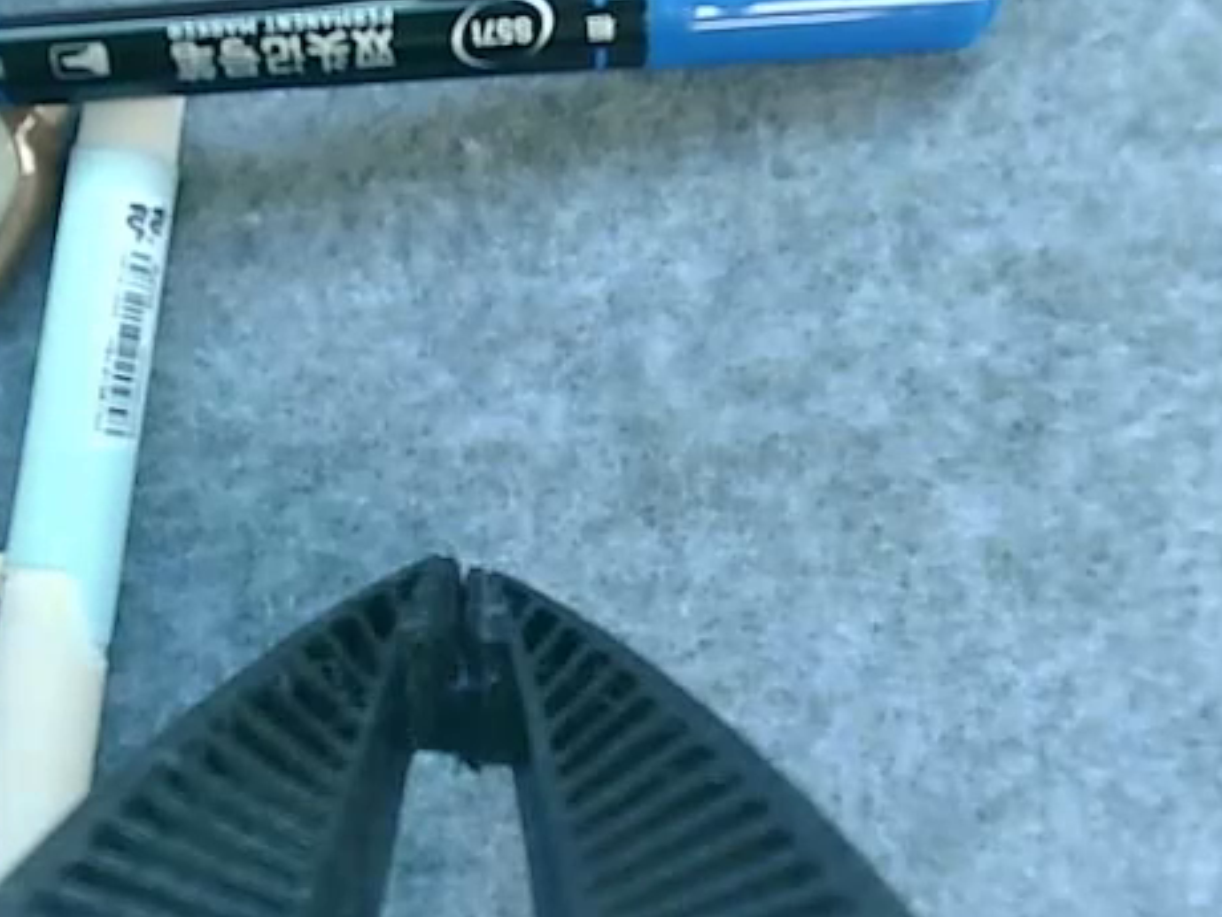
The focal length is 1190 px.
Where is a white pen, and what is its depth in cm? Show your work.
Pixel: (54, 578)
Endpoints: (15, 500), (128, 516)
Size in the image = √((128 − 15)² + (516 − 500)²) = 114 px
Real size ≈ 1.2 cm
Distance from the camera = focal length × real size ÷ size in the image = 1190 × 1.2 ÷ 114 = 12.5 cm
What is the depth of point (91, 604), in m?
0.134
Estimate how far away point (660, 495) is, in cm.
13.8
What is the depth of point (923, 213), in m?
0.141
